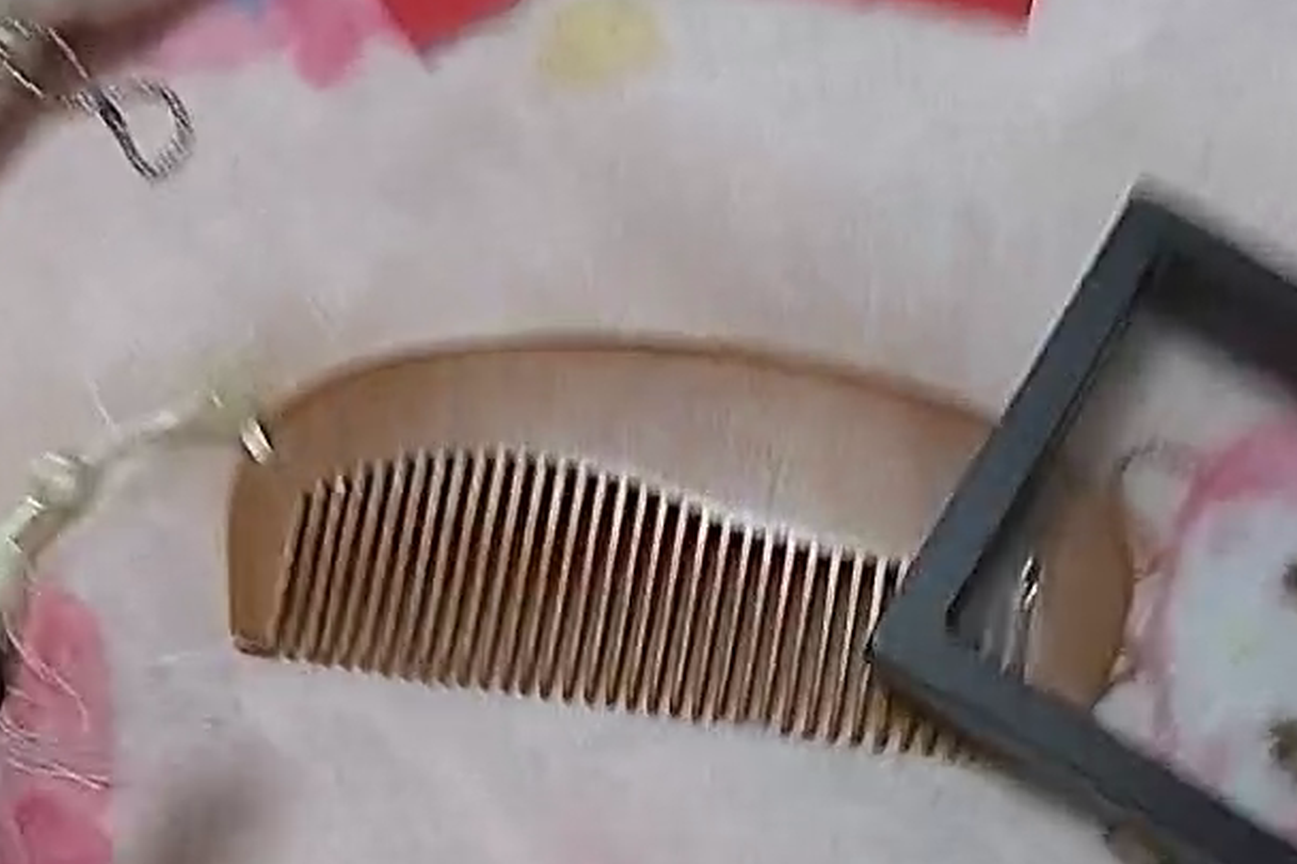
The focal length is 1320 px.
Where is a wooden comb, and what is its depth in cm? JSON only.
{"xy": [662, 528], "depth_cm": 16.9}
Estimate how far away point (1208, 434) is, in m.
0.162
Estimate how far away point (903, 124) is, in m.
0.183
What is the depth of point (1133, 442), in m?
0.163
